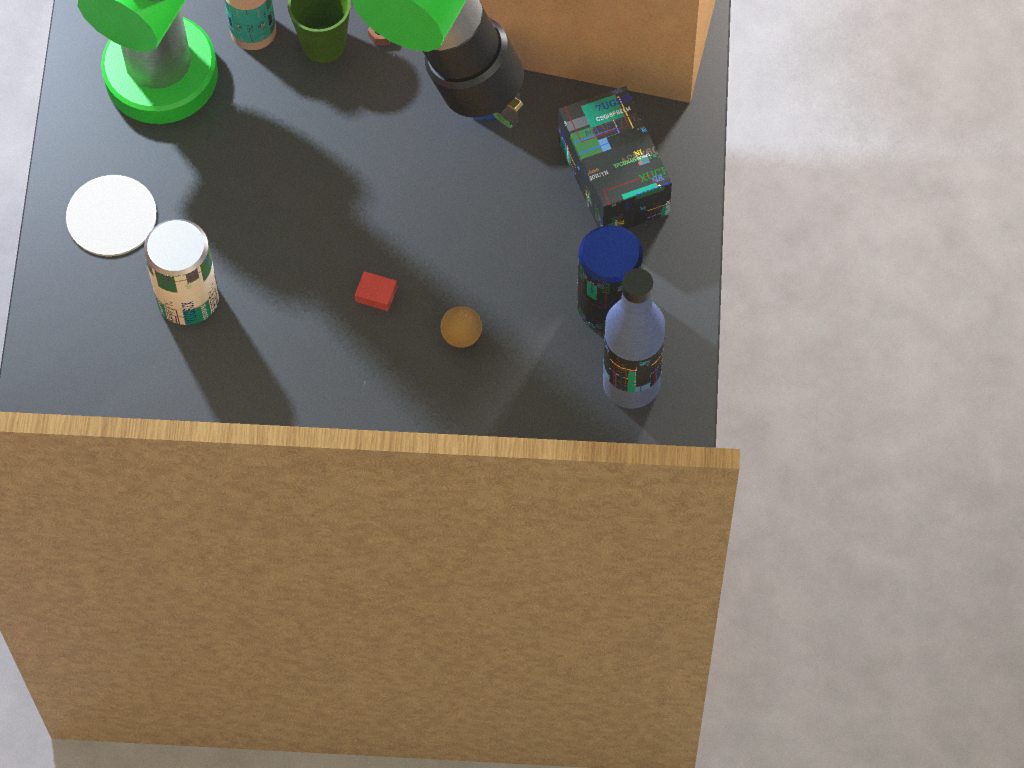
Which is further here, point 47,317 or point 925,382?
point 925,382

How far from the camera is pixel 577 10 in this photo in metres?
3.16

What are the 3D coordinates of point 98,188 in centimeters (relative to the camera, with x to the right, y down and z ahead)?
(-44.5, -21.0, 323.0)

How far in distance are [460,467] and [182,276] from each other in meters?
0.44

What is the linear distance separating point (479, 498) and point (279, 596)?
0.36 metres

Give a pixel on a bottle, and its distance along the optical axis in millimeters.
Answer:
[634, 343], 2986 millimeters

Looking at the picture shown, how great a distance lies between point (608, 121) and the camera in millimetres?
3183

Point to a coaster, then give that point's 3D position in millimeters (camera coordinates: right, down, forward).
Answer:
(111, 215), at (-429, -181, 3216)

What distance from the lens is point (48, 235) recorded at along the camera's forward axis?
3.21 metres

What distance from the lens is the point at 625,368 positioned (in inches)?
119.44

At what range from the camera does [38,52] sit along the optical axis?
401.0 cm

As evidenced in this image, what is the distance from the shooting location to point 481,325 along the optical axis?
313.3 cm

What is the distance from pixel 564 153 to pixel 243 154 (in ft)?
1.14

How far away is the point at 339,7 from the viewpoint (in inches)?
128.87

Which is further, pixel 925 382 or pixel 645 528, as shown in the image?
pixel 925 382

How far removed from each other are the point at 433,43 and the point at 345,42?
51.5 cm

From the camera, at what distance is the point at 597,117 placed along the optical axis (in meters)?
3.19

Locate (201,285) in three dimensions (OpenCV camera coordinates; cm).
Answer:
(-32.0, -10.2, 309.7)

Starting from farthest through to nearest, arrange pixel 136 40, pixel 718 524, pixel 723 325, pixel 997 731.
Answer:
pixel 723 325 → pixel 997 731 → pixel 136 40 → pixel 718 524
